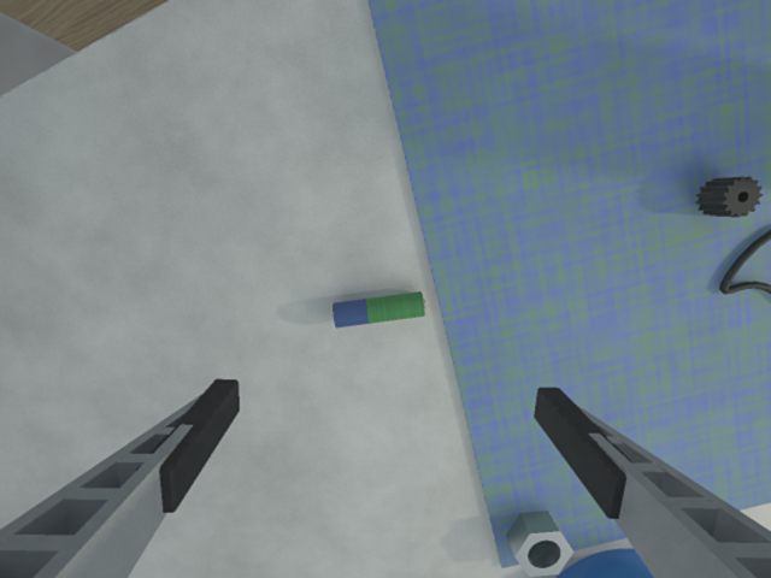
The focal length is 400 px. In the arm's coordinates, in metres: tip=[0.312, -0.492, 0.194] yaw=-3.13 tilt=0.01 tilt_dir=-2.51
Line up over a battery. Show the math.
Battery: at (378, 310)
Going straight down, the gripper lands at: (380, 305)
Gap right in the picture ~ -0.001 m
Gap up in the picture ~ -0.003 m
Picture right, in the arm's axes = (cos(yaw), sin(yaw)) = (cos(-3.13), sin(-3.13)) = (-1.000, -0.012)
Picture up, in the arm's axes = (-sin(yaw), cos(yaw)) = (0.012, -1.000)
Move = gap right * picture right + gap up * picture up = -0.001 * (-1.000, -0.012) + (-0.003) * (0.012, -1.000) = (0.001, 0.003) m
Target = tip + move = (0.312, -0.492) + (0.001, 0.003) = (0.313, -0.489) m
Length of the move = sqrt(0.001**2 + 0.003**2) = 0.003 m
Already lined up (within 0.02 m)? 0.003 < 0.02, so yes
